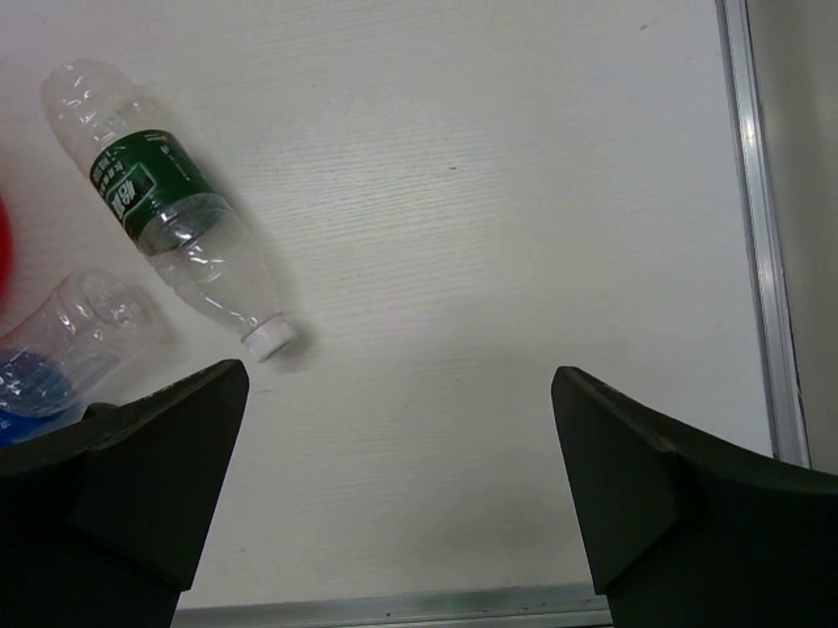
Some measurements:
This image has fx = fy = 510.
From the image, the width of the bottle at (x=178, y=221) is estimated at 0.059 metres.
